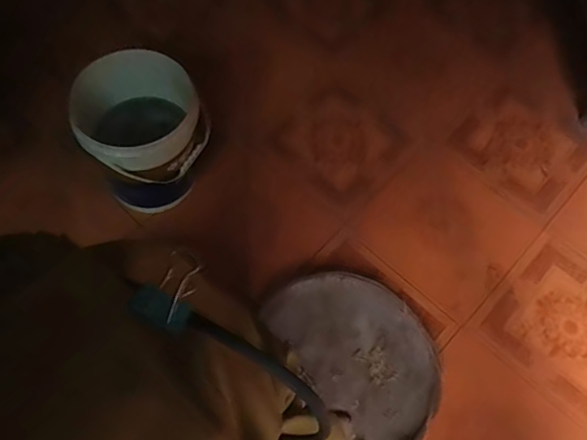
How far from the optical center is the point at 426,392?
49.76 inches

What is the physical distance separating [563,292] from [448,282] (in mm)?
305

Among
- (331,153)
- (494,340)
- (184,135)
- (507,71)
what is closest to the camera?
(184,135)

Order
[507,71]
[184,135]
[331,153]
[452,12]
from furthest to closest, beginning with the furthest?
[452,12], [507,71], [331,153], [184,135]

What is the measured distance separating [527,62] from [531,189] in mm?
529

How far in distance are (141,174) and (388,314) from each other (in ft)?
2.324

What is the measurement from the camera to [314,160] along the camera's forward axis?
1532 millimetres

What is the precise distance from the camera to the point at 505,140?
164.5cm

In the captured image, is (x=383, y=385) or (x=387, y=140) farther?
(x=387, y=140)

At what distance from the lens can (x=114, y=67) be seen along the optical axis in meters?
1.177

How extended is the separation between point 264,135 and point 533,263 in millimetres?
829

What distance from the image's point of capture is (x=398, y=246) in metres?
1.443

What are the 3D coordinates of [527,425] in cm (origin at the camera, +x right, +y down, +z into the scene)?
(54.0, 47.8, 125.0)

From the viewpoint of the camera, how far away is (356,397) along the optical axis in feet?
4.109

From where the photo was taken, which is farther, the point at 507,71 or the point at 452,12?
the point at 452,12

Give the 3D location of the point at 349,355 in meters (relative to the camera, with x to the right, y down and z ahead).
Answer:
(0.137, 0.333, 1.295)

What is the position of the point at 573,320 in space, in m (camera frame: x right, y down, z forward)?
(0.726, 0.261, 1.410)

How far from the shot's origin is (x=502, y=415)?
1.247 meters

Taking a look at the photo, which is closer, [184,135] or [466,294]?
[184,135]

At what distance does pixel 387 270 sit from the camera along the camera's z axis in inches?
55.54

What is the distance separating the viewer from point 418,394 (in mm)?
1262

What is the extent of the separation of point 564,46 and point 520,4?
264 millimetres

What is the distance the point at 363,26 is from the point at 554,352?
1.285 metres
